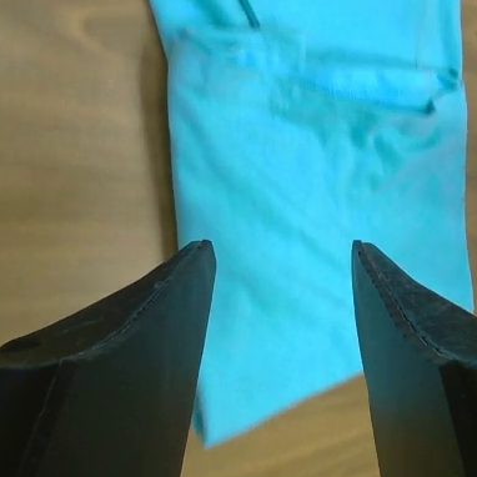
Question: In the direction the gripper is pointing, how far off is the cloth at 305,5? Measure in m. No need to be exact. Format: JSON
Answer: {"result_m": 0.17}

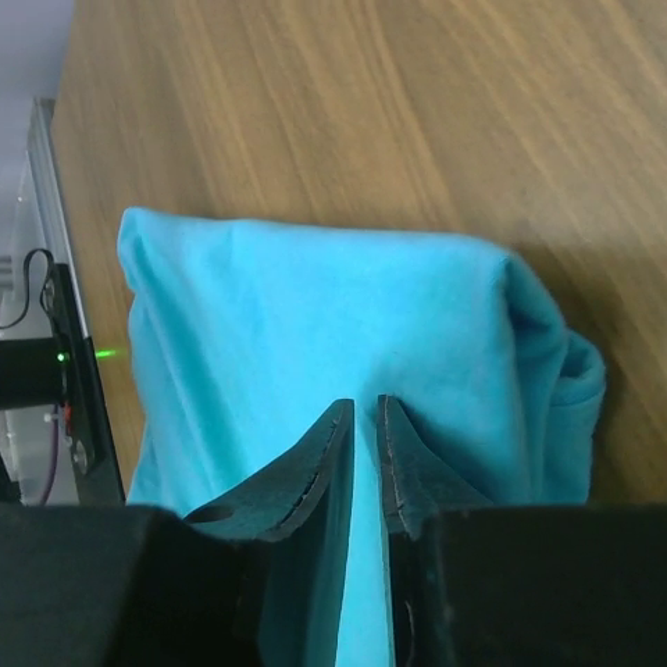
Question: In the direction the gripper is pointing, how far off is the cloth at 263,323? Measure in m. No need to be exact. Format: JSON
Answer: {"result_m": 0.05}

